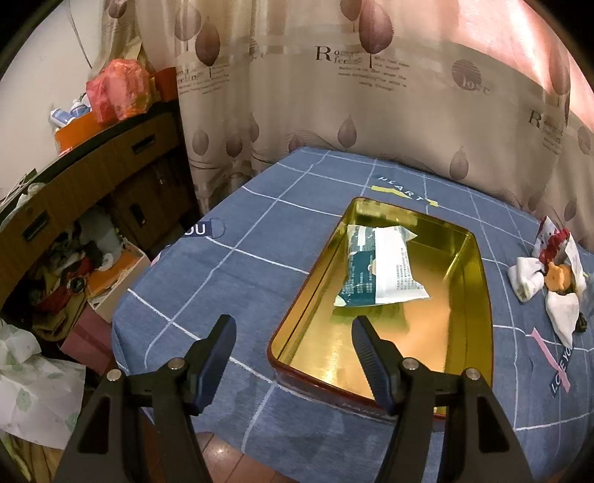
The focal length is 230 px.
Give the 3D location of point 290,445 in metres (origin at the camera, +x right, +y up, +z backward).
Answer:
(-0.002, -0.143, -0.129)

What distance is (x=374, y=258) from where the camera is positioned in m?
0.223

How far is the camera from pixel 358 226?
11.00 inches

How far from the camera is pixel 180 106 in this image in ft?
1.495

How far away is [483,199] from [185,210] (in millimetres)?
993

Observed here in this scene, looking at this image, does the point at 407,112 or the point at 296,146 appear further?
the point at 296,146

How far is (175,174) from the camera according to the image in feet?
2.350

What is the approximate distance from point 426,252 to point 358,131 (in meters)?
0.366

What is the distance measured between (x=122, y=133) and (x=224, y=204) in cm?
49.2

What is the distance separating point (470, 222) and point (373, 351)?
15.73 inches

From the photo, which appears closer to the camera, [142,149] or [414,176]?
[414,176]

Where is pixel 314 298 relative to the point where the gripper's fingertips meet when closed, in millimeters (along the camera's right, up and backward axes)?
(22, -7, -92)

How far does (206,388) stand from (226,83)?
70.6 centimetres

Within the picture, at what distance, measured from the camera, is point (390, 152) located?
47.7cm

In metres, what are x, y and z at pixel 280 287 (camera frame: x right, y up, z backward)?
(-0.013, -0.033, -0.245)

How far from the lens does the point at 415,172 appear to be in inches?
18.32

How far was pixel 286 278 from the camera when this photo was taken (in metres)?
0.254

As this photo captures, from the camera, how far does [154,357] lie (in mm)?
178

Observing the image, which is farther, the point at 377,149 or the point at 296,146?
the point at 296,146

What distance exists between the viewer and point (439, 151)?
0.408 m

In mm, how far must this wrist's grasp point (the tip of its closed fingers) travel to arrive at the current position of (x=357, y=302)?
96

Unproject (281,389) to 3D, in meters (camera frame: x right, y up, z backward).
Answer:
(-0.009, -0.108, -0.164)

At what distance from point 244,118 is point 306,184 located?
0.343 meters

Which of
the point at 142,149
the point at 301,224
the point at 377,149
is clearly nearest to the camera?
the point at 301,224

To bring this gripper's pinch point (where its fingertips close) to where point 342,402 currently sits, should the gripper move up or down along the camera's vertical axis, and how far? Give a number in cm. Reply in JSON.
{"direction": "down", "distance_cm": 7.6}

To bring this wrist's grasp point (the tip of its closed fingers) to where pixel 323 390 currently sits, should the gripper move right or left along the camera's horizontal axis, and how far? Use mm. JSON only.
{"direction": "right", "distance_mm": 20}

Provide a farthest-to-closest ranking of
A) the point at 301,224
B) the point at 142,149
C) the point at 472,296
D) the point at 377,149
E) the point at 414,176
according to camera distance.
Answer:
the point at 142,149, the point at 377,149, the point at 414,176, the point at 301,224, the point at 472,296
